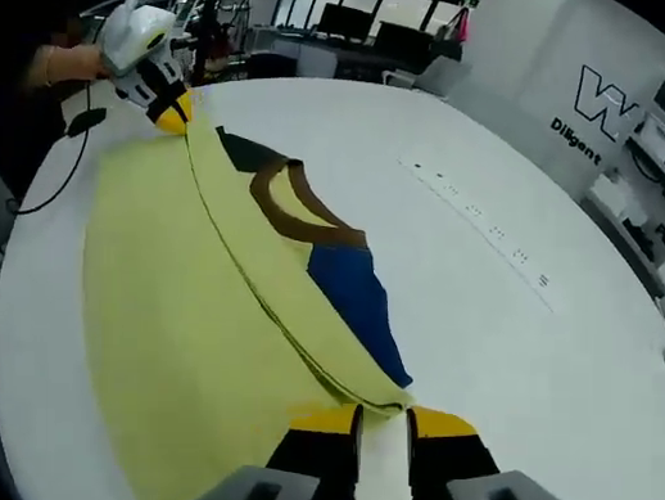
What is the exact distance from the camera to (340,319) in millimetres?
165

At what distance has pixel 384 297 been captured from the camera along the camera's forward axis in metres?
0.184

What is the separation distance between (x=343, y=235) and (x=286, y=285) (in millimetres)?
68

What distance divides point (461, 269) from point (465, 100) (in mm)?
2526

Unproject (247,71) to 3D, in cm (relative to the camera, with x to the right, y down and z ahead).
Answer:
(-84.1, -162.5, 199.0)

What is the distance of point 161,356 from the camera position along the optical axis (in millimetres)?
127

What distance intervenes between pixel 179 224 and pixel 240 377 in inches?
5.40

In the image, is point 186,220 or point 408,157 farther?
point 408,157

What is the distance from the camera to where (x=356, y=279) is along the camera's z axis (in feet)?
0.629

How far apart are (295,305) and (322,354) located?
0.038 metres

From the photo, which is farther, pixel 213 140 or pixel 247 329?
pixel 213 140

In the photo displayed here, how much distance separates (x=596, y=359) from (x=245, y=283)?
1.232 ft

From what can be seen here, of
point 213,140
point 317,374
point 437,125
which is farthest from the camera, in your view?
point 437,125

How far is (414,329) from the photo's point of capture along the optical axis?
17.8cm

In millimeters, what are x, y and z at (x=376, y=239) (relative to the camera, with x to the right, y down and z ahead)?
(39, -9, 235)

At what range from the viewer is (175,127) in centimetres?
26.6

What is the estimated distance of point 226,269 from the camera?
0.178 meters

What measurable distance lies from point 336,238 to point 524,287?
0.206m

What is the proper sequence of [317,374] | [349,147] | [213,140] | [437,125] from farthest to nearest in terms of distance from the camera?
[437,125] → [349,147] → [213,140] → [317,374]

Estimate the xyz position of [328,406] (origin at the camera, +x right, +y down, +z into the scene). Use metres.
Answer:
(-0.005, 0.080, 0.123)

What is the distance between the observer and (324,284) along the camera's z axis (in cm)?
18.4

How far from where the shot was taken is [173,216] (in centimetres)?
20.3

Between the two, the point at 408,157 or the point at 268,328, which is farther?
the point at 408,157
